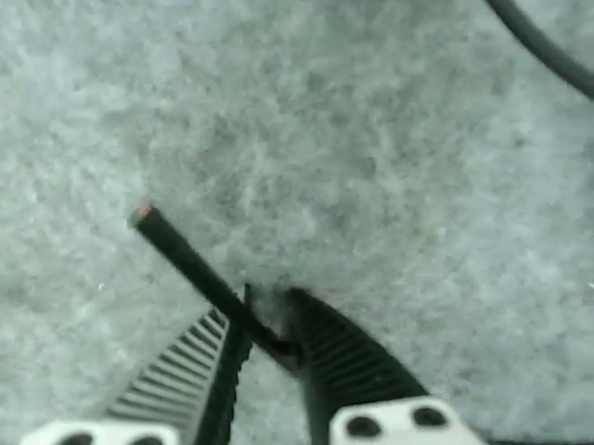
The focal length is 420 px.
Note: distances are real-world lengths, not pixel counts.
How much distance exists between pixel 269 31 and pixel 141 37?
25 mm

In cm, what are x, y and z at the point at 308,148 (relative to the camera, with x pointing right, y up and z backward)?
(0.5, 1.6, -9.4)

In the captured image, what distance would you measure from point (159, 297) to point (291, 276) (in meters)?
0.034

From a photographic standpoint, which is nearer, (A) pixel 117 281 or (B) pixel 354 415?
(B) pixel 354 415

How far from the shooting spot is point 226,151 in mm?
94

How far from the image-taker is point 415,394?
0.265 ft

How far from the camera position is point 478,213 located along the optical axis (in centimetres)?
10.0

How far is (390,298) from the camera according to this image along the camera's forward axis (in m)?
0.110

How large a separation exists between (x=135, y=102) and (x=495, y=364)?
115mm

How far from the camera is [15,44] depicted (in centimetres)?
8.5

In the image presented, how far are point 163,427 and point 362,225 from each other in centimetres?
6.0

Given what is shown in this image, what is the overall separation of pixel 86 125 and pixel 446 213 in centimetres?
8.4

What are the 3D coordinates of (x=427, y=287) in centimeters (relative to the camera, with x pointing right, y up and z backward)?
(3.6, -1.8, -10.9)

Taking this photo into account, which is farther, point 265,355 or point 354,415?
point 265,355

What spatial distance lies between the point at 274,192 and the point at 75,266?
2.01 inches

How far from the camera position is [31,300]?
0.104 m

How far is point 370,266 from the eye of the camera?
10.6 centimetres

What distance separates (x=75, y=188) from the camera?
0.314 ft

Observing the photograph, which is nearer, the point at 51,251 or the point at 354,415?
the point at 354,415

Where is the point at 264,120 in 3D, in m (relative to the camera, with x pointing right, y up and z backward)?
(-0.005, 0.021, -0.091)

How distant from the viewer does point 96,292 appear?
0.105 m
